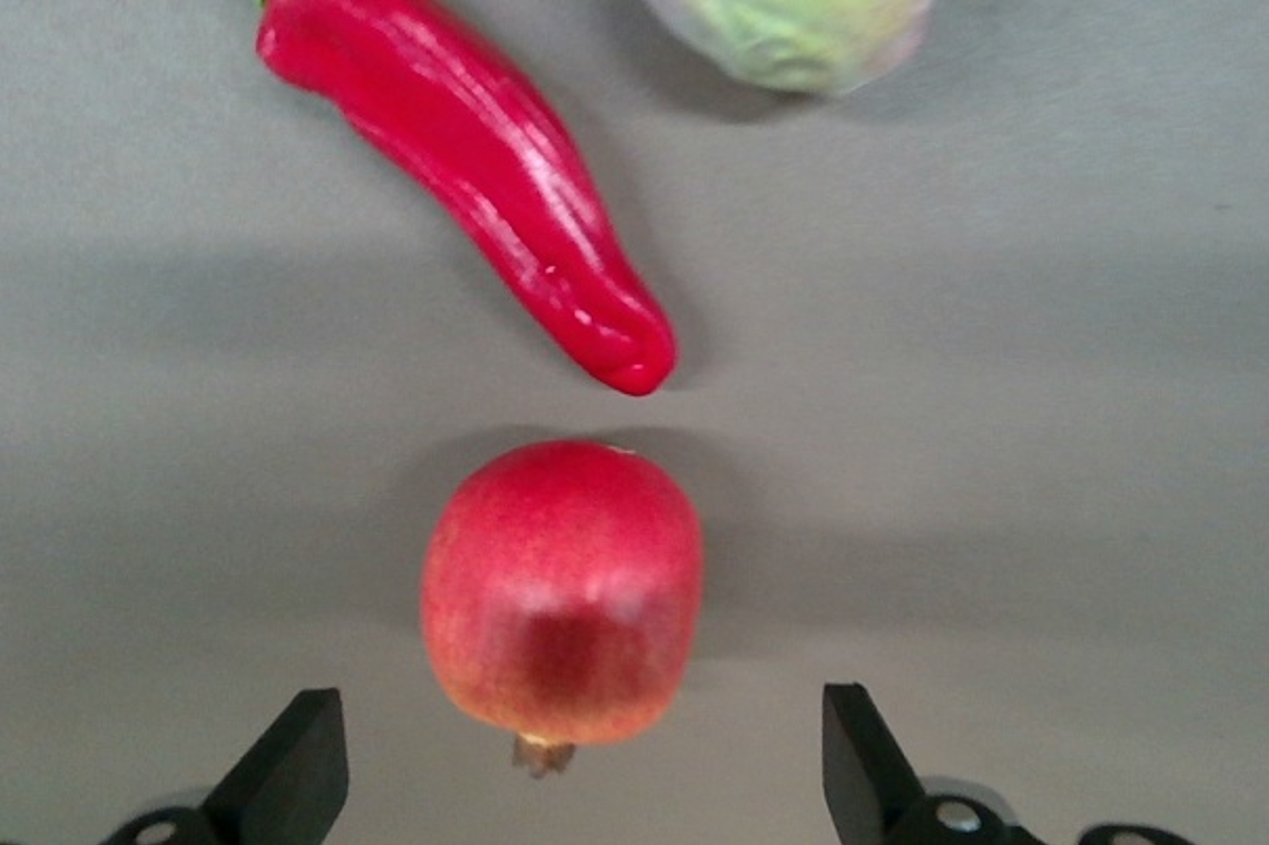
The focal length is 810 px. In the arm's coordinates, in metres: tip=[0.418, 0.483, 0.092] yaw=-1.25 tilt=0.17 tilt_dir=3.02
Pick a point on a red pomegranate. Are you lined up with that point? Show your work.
Red pomegranate: pixel (563, 592)
Spot straight below the gripper: (601, 620)
Gap right in the image: about -0.009 m
Gap up in the image: about 0.006 m
Image right, in the arm's axes = (cos(yaw), sin(yaw)) = (cos(-1.25), sin(-1.25)) = (0.315, -0.949)
Image up, in the arm's axes = (-sin(yaw), cos(yaw)) = (0.949, 0.315)
Move = gap right * image right + gap up * image up = -0.009 * (0.315, -0.949) + 0.006 * (0.949, 0.315) = (0.003, 0.010) m
New position = tip + move = (0.418, 0.483) + (0.003, 0.010) = (0.421, 0.493) m
Distance to move = sqrt(0.003^2 + 0.010^2) = 0.010 m
Lined up (within 0.02 m)? 0.010 < 0.02, so yes
